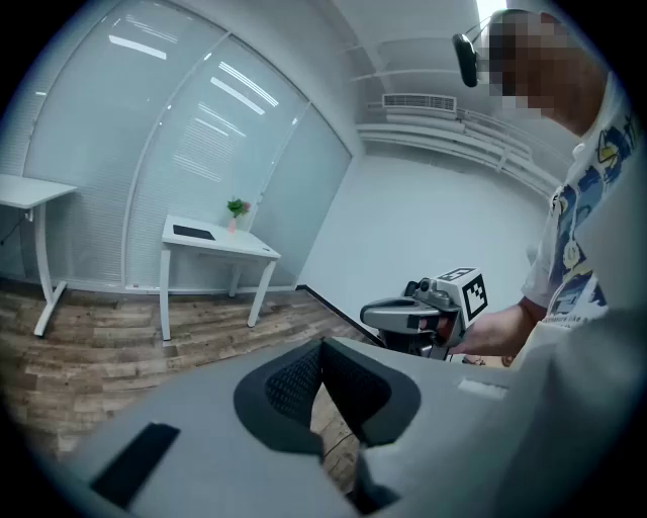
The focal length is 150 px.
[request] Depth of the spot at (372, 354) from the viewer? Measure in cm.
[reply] 7.8 centimetres
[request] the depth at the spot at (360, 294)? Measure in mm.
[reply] 2192 millimetres
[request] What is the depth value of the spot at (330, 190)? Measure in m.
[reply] 2.309 metres
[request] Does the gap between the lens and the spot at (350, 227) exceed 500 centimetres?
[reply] No
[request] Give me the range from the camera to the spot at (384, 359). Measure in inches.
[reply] 2.8 inches
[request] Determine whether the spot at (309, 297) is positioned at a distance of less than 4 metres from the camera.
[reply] Yes
